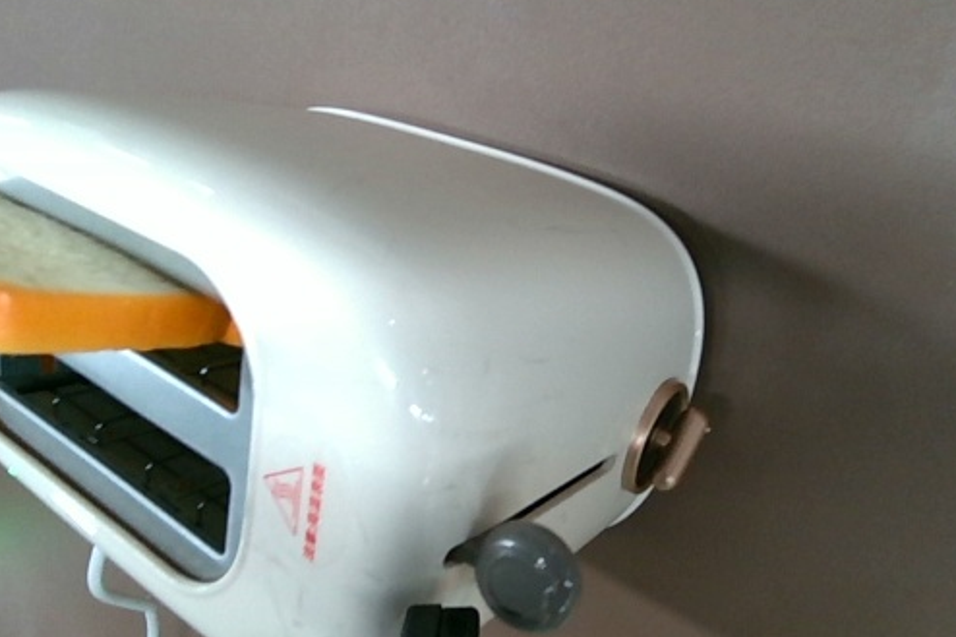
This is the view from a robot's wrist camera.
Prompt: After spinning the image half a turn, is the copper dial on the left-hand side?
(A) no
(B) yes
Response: (B)

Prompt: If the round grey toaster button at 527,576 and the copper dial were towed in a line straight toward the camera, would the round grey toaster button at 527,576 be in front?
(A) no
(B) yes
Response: (B)

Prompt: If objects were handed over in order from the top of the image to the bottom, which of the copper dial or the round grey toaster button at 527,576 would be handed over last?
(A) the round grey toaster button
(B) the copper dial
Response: (A)

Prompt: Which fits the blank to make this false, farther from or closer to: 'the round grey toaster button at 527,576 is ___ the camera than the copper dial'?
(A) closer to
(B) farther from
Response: (B)

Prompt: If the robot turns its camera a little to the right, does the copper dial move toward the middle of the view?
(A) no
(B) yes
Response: (B)

